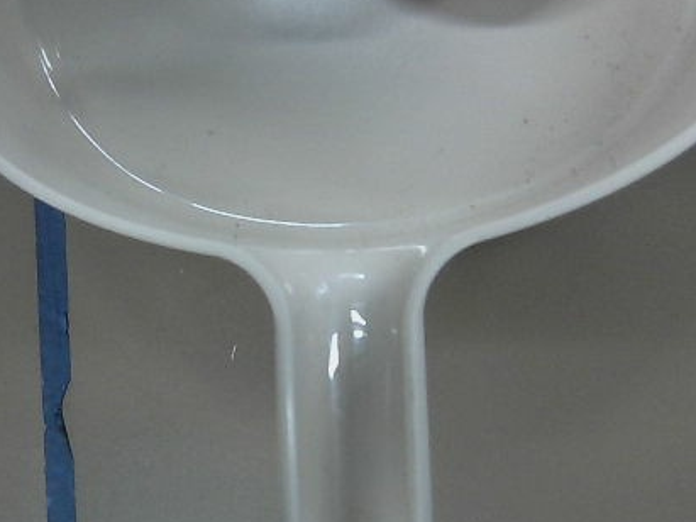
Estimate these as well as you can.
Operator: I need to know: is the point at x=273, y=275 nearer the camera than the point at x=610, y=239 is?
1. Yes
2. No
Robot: 1. Yes
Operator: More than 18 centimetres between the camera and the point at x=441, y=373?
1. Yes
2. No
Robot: 1. Yes
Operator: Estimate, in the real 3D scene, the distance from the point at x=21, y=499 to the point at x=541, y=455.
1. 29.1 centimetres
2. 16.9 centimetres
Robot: 2. 16.9 centimetres
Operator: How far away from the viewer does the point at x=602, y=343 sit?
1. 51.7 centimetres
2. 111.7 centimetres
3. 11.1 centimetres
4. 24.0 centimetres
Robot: 4. 24.0 centimetres
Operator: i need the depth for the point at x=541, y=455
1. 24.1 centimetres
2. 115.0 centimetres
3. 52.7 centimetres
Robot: 1. 24.1 centimetres
